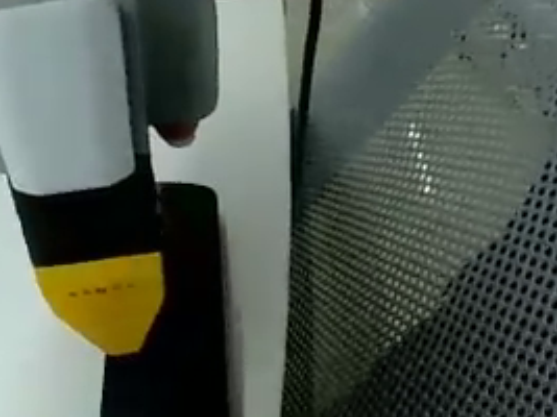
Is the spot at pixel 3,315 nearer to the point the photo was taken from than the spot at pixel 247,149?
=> Yes.
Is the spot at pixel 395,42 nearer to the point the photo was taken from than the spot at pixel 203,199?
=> No.
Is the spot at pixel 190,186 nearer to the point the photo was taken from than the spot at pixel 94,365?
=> No.
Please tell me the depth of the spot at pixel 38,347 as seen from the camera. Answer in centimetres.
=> 13.0 cm.
